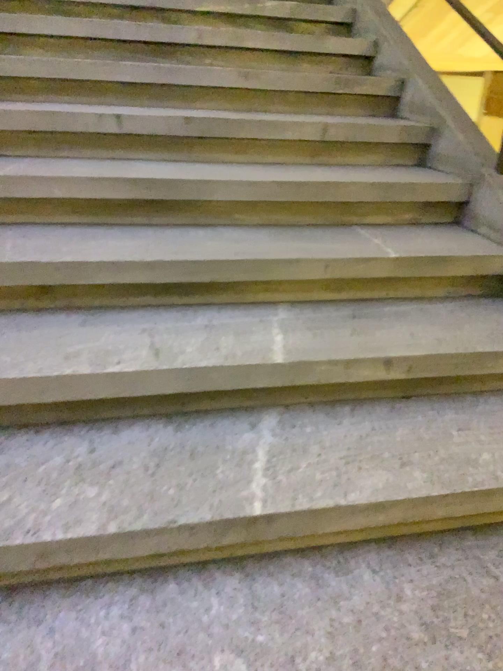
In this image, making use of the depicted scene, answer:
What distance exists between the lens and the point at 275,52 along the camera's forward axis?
258 cm

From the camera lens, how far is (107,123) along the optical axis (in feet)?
6.33

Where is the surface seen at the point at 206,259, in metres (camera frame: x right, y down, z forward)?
(-0.12, -0.19, 1.53)

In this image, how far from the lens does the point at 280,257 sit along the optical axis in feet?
5.14

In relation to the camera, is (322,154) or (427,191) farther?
(322,154)

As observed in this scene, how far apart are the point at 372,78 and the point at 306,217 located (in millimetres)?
980

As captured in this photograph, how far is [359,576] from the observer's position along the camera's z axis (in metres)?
1.14

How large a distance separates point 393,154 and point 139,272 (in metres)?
1.24

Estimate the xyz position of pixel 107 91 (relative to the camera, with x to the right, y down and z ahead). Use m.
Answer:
(-0.57, -0.94, 2.23)

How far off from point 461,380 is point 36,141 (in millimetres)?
1551

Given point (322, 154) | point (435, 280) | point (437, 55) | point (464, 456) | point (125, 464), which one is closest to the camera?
point (125, 464)

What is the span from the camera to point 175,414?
1350mm

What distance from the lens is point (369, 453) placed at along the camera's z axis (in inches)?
49.6

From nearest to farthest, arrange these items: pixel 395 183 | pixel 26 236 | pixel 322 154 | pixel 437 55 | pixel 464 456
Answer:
pixel 464 456, pixel 26 236, pixel 395 183, pixel 322 154, pixel 437 55

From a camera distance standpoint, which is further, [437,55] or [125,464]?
[437,55]

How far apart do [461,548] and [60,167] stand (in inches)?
59.1

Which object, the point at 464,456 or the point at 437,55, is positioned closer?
the point at 464,456

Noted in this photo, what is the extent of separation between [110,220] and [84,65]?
914mm

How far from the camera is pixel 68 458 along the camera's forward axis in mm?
1187

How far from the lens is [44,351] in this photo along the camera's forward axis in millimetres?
1301

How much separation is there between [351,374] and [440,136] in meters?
1.22

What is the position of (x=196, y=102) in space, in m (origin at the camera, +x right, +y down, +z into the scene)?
(-0.21, -0.88, 2.19)

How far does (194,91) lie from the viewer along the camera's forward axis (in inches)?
92.0
